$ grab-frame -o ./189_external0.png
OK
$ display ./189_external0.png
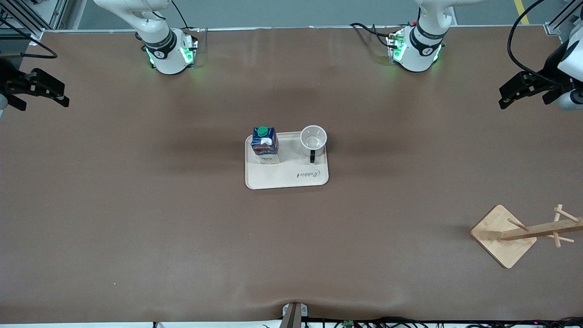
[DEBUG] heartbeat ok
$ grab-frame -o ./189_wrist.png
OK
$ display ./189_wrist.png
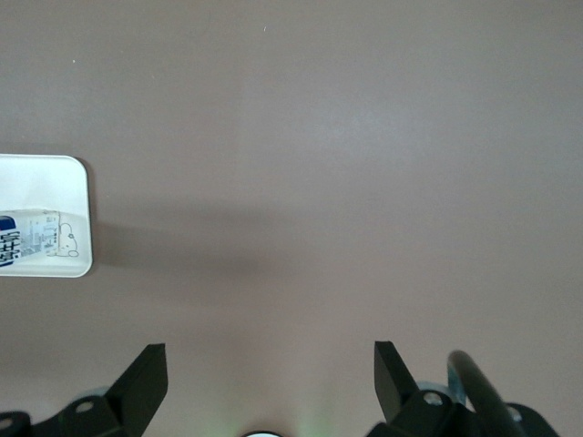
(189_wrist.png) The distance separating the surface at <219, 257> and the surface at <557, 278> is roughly 62 cm.
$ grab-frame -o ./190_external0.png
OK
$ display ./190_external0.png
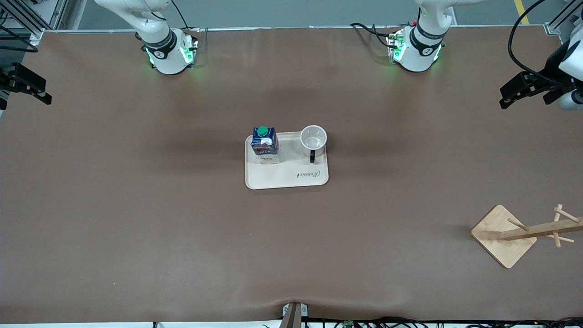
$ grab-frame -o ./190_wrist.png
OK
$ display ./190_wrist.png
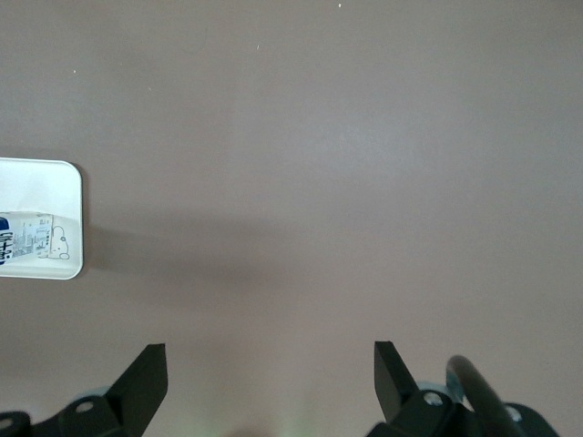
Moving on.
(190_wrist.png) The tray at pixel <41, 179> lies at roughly 64 cm from the camera.
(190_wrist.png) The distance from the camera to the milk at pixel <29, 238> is 59 cm.
